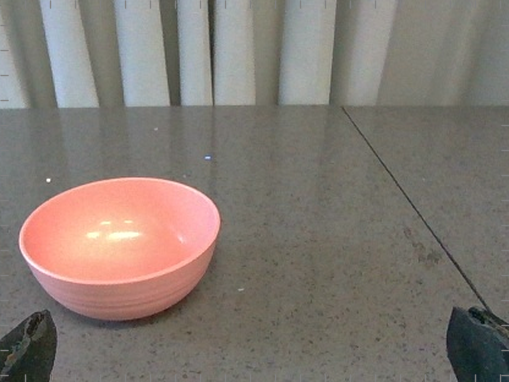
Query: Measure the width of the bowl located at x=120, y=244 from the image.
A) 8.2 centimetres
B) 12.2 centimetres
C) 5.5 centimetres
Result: B)
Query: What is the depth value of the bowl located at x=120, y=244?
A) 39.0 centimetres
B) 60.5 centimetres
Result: A)
